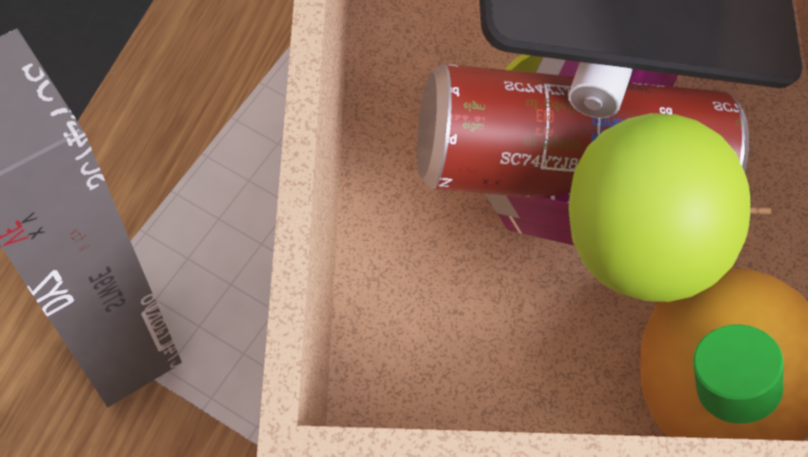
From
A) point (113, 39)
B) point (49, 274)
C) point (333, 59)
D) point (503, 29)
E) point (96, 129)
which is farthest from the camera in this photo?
point (113, 39)

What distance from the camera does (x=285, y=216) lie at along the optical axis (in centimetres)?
37.1

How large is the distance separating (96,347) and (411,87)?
0.713 ft

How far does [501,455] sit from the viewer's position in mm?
338

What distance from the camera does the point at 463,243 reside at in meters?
0.554

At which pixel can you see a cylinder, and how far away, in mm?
[738,373], 420 mm

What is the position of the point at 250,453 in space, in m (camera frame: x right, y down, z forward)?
(-0.067, 0.099, 0.509)

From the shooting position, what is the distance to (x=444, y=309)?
53.8 cm

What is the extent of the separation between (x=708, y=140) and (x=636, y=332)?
5.35 inches

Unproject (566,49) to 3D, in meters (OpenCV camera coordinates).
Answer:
(0.063, -0.069, 0.449)

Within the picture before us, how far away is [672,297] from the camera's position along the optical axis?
17.20 inches

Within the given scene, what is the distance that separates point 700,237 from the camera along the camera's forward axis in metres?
0.416

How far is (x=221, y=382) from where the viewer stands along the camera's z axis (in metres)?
0.521

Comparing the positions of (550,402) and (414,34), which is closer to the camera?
(550,402)

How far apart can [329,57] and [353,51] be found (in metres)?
0.160

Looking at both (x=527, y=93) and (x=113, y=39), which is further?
(x=113, y=39)

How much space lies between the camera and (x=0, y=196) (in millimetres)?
345

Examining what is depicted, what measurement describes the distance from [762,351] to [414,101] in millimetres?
234
